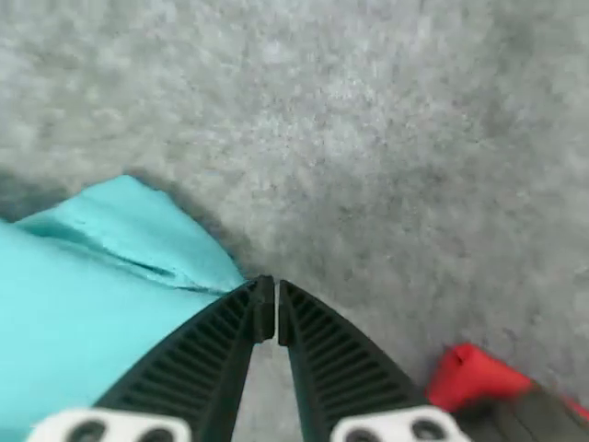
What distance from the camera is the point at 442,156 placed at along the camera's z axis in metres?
0.138

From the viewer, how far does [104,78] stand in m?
0.120

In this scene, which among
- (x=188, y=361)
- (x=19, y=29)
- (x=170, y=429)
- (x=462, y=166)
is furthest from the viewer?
(x=462, y=166)

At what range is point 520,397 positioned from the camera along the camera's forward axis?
0.127 m

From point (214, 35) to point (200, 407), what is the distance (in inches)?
3.92

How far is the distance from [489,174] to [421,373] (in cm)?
7.6

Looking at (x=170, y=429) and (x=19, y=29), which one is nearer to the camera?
(x=170, y=429)

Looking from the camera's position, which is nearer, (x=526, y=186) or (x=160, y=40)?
(x=160, y=40)

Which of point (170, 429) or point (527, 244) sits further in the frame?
point (527, 244)

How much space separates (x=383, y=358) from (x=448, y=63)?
0.094 metres

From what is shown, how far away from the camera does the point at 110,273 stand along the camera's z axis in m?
0.119

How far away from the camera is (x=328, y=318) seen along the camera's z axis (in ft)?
0.366

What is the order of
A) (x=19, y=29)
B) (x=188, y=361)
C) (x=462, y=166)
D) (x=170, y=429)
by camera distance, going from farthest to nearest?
1. (x=462, y=166)
2. (x=19, y=29)
3. (x=188, y=361)
4. (x=170, y=429)

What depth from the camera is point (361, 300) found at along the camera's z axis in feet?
0.478

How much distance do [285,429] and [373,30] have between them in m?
0.140

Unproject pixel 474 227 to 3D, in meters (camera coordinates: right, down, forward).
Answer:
(0.060, 0.002, 0.145)

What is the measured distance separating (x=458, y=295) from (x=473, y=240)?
0.020 metres

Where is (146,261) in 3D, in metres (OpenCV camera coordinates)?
(-0.044, 0.011, 0.118)

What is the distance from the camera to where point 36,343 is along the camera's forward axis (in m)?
0.126

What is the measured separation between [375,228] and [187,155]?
0.066 metres

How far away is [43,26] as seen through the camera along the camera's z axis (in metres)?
0.115

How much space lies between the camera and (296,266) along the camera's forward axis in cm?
14.0

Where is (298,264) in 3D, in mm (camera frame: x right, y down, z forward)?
(-2, 15, 140)
